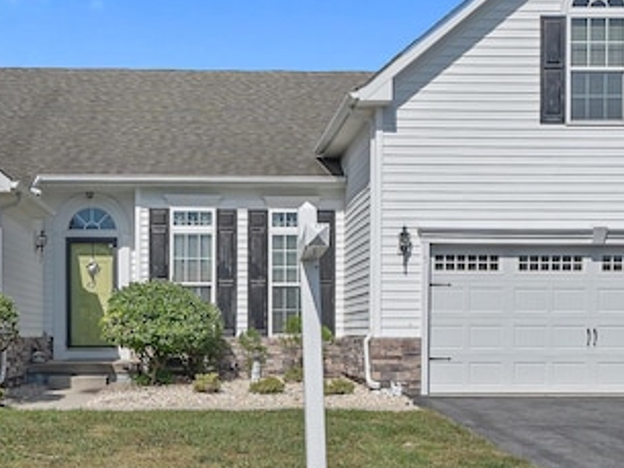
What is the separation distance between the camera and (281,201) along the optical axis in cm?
1521

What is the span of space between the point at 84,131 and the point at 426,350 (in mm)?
8196

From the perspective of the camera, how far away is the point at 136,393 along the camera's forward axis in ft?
40.4

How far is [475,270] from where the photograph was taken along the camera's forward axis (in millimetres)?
13175

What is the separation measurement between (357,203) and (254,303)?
265 cm

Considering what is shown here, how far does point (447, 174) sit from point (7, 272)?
742cm

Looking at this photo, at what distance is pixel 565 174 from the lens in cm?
1327

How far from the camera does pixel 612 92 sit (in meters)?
13.5

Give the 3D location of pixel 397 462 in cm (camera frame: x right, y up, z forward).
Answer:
(78, -210, 749)

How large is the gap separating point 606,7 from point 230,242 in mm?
7329

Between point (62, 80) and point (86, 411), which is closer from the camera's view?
point (86, 411)

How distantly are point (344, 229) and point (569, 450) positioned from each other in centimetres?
737

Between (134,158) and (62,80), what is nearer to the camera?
(134,158)

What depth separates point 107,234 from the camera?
50.8ft

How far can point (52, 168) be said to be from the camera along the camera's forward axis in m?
15.1

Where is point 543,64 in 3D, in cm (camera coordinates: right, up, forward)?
(359, 265, 1327)

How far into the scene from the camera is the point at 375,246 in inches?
507

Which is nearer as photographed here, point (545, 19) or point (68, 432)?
point (68, 432)

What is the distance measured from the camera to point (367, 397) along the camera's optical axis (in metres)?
12.3

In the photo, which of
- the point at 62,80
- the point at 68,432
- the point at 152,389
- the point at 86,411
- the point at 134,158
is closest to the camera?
the point at 68,432

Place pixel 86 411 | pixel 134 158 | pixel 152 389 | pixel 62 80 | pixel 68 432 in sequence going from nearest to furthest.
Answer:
pixel 68 432
pixel 86 411
pixel 152 389
pixel 134 158
pixel 62 80

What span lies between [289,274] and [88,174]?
415cm

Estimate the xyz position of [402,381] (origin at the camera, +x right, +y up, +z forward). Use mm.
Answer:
(1390, -2312, 12872)
